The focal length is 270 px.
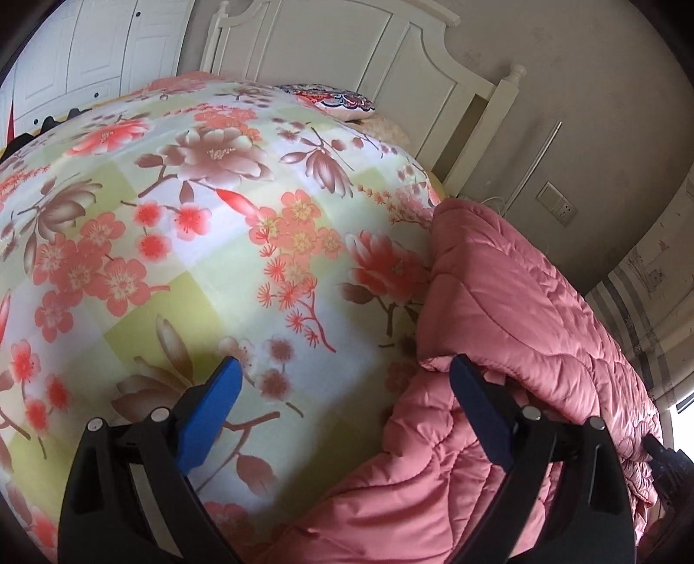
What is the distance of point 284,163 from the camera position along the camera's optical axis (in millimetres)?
195

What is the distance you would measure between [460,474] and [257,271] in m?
0.162

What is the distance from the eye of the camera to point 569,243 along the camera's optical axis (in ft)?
2.576

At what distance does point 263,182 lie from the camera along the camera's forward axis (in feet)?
0.574

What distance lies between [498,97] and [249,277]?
97.1 cm

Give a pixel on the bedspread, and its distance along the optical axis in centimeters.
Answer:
[174,208], 13.0 centimeters

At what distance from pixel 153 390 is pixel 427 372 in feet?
0.459

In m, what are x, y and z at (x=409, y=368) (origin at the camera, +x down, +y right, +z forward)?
(0.052, 0.040, 0.162)

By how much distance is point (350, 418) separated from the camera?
0.131 meters

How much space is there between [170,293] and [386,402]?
132 millimetres

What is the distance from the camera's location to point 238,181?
6.41 inches

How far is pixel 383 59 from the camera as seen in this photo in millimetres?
722

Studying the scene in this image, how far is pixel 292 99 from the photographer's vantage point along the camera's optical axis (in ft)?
0.949

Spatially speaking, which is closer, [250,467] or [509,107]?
[250,467]

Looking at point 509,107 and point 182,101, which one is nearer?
point 182,101

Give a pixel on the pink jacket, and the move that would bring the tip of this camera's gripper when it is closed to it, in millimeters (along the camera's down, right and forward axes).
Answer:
[521,312], offset (-19, 106, 6)

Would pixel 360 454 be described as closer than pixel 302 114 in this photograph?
Yes

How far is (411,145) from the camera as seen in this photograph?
883mm

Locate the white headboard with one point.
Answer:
(347,52)

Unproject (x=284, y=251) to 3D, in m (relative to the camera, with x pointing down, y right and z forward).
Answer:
(-0.023, -0.040, 0.170)
